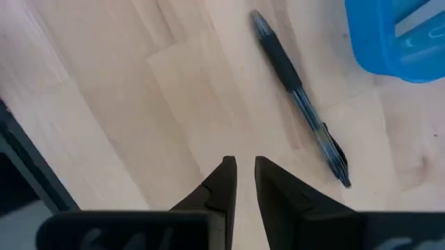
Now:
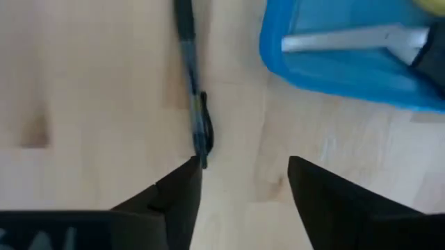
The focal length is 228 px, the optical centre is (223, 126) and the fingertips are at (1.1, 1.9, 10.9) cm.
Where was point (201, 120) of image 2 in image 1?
[331, 146]
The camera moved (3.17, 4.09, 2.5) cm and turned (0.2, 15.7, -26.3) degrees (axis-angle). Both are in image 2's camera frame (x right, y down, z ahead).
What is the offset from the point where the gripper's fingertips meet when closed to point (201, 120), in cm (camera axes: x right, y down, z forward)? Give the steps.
Match in image 1: (331, 146)
Lens distortion: small
Corrected for the turn = (331, 146) rotated by (-0.2, -15.7, 26.3) degrees = (246, 174)
Disparity in y = 174 - 120 = 54 px
Pixels from centre = 174 - 126 = 48 px
Depth = (focal length * move down - pixels from centre * move ahead) / disparity = (228 * 4.09 - 48 * 2.5) / 54 = (932.52 - 120) / 54 = 812.52 / 54 = 15.0 cm
Right of the camera = (x - centre x) * depth / focal length = (201 - 223) * 15.0 / 228 = -1.4 cm
Down from the camera = (y - centre y) * depth / focal length = (120 - 126) * 15.0 / 228 = -0.4 cm
From the fingertips = (right, down, depth) - fingertips = (-1.4, -0.4, 15.0) - (1.1, 1.9, 10.9) = (-2.5, -2.3, 4.1) cm
Between the fingers? no
